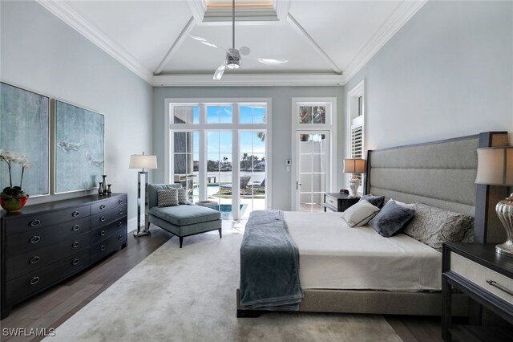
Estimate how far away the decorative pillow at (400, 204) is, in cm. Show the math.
Edge pixels: (387, 200), (415, 207)
Actual size ~ 31.2 cm
Size in pixels = sqrt((415 - 387)**2 + (207 - 200)**2) = 29 px
Focal length ~ 230 px
Distance = focal length * actual size / size in pixels = 230 * 31.2 / 29 = 247.4 cm
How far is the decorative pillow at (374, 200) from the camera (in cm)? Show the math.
Edge pixels: (361, 196), (383, 206)
Actual size ~ 31.1 cm
Size in pixels = sqrt((383 - 361)**2 + (206 - 196)**2) = 24 px
Distance = focal length * actual size / size in pixels = 230 * 31.1 / 24 = 298.0 cm
